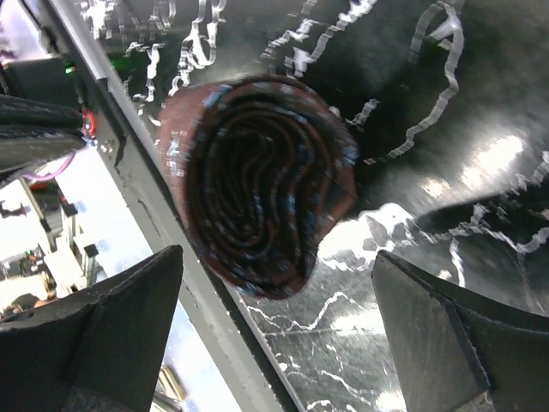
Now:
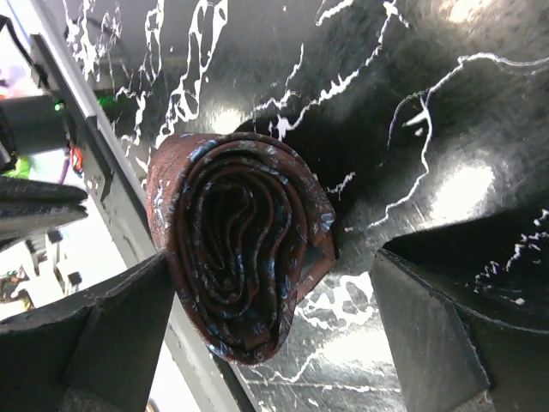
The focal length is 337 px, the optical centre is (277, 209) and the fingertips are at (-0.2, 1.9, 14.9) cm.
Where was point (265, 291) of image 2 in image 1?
[286, 228]
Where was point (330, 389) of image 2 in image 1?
[348, 331]
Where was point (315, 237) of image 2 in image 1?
[337, 173]
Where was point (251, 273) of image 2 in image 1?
[271, 213]
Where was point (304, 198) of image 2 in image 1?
[323, 135]
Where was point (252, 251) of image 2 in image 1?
[270, 190]
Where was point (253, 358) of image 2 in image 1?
[283, 293]
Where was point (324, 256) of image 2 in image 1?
[346, 192]
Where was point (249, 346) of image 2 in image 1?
[277, 282]
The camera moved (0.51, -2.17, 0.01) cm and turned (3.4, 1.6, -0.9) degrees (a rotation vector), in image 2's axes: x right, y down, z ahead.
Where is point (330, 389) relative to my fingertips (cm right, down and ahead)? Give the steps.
Same point in image 1: (348, 331)
Lens distortion: small
With the camera's turn undone = (348, 331) rotated by (-3.4, -1.6, 0.9) degrees = (338, 354)
Shift in y = 354 - 389 = -35 px
Pixels from centre = 354 - 209 = 145 px
Depth = (focal length × move down - pixels from centre × move ahead) / shift = (337 × (-2.17) - 145 × 0.01) / (-35) = (-731.29 - 1.45) / (-35) = -732.74 / (-35) = 20.9 cm
Right of the camera = (x - centre x) × depth / focal length = (330 - 277) × 20.9 / 337 = 3.3 cm
Down from the camera = (y - centre y) × depth / focal length = (389 - 209) × 20.9 / 337 = 11.2 cm
Offset = (right, down, depth) - fingertips = (3.3, 11.2, 20.9) - (-0.2, 1.9, 14.9) = (3.5, 9.3, 6.0) cm
Would the fingertips close on that exact spot? no
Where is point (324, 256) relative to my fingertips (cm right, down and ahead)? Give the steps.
Same point in image 1: (346, 192)
Lens distortion: small
With the camera's turn undone = (346, 192) rotated by (-3.4, -1.6, 0.9) degrees = (336, 213)
Shift in y = 213 - 256 = -43 px
Pixels from centre = 213 - 209 = 4 px
Depth = (focal length × move down - pixels from centre × move ahead) / shift = (337 × (-2.17) - 4 × 0.01) / (-43) = (-731.29 - 0.04) / (-43) = -731.33 / (-43) = 17.0 cm
Right of the camera = (x - centre x) × depth / focal length = (324 - 277) × 17.0 / 337 = 2.4 cm
Down from the camera = (y - centre y) × depth / focal length = (256 - 209) × 17.0 / 337 = 2.4 cm
Offset = (right, down, depth) - fingertips = (2.4, 2.4, 17.0) - (-0.2, 1.9, 14.9) = (2.6, 0.5, 2.1) cm
Would the fingertips close on that exact spot? no
